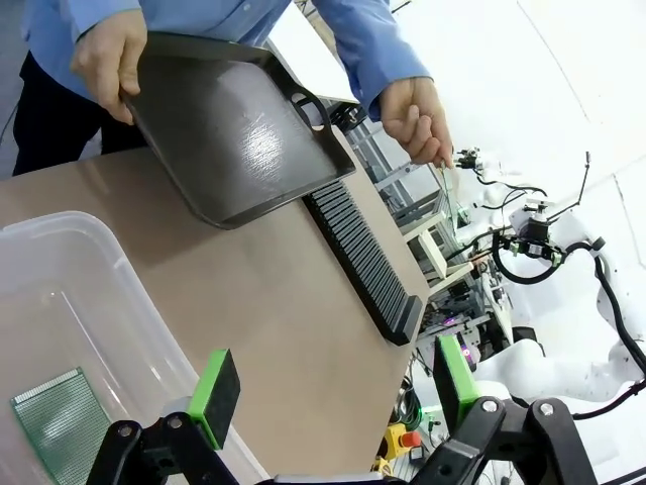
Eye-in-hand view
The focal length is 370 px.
| the spot at pixel (274, 467) z distance from camera | 0.4 m |
| camera range to the spot at pixel (56, 216) | 0.2 m |
| distance to the spot at pixel (479, 137) minus distance to the spot at pixel (503, 310) | 1.1 m |
| depth of the spot at pixel (610, 77) | 2.9 m |
| nearer to lens (the spot at pixel (103, 238) / the spot at pixel (547, 97)) | The spot at pixel (103, 238) |
| distance the spot at pixel (503, 310) to the spot at pixel (274, 467) | 2.7 m |
| est. distance the spot at pixel (56, 216) to the spot at pixel (610, 77) | 4.8 m |
